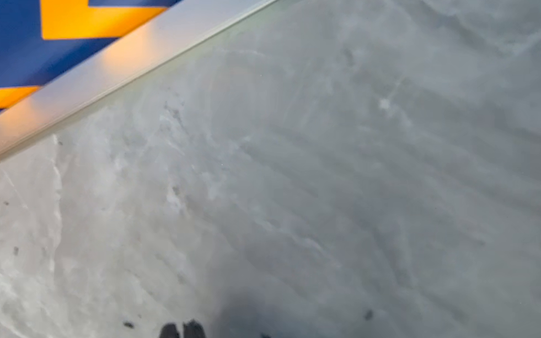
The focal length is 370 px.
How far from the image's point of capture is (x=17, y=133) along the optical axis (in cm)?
16.2

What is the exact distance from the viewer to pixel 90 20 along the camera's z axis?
5.72 inches

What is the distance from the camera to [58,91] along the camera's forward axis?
0.521 feet

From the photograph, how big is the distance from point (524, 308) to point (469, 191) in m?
0.024

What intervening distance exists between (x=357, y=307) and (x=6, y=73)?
17.4 cm

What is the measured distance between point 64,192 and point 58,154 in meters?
0.016

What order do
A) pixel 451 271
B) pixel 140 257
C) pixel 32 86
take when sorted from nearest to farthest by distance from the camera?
pixel 451 271 < pixel 140 257 < pixel 32 86

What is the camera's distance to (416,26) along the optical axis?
0.107 metres

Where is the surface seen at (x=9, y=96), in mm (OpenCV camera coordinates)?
(-139, -36, 171)

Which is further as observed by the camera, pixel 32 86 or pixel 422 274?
pixel 32 86

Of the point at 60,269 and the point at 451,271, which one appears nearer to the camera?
the point at 451,271

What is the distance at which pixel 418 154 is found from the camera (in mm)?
104

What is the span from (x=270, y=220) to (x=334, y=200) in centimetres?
1.8

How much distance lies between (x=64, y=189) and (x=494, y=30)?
143mm

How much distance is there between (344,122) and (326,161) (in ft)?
0.037

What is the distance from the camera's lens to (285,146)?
0.370ft

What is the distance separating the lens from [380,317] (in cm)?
10.2

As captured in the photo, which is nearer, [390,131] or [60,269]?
[390,131]

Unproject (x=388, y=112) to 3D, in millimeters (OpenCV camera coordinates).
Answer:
(29, -14, 107)

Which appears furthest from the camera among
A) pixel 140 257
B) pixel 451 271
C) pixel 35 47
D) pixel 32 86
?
pixel 32 86

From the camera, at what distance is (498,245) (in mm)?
98

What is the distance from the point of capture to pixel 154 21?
0.151 metres

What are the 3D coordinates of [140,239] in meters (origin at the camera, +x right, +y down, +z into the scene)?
(-0.044, 0.022, 0.122)
